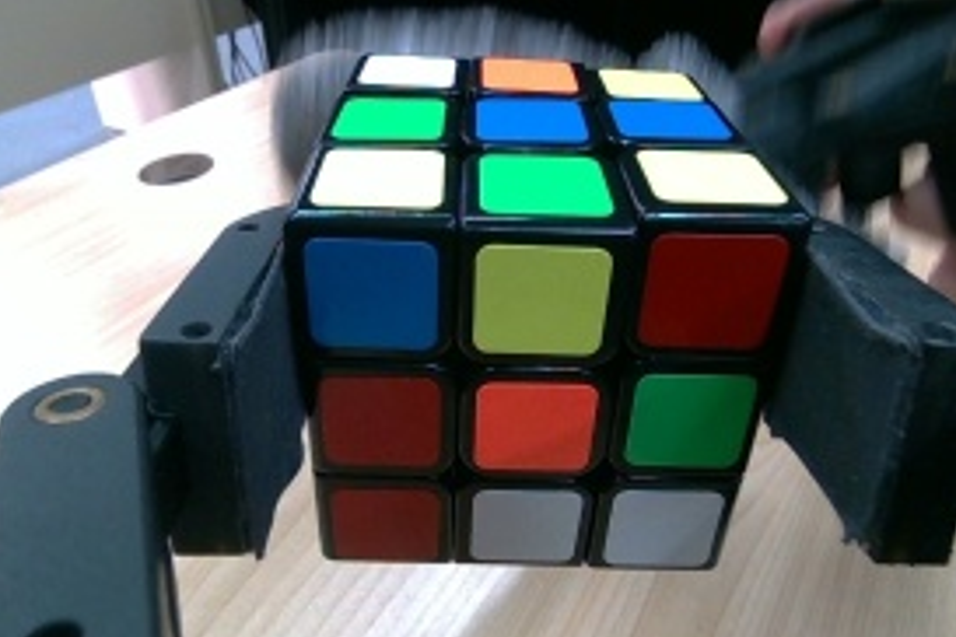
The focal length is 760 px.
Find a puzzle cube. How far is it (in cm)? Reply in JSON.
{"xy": [534, 330], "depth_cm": 9.2}
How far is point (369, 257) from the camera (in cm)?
8.9
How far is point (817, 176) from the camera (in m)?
0.166
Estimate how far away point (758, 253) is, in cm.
8.8
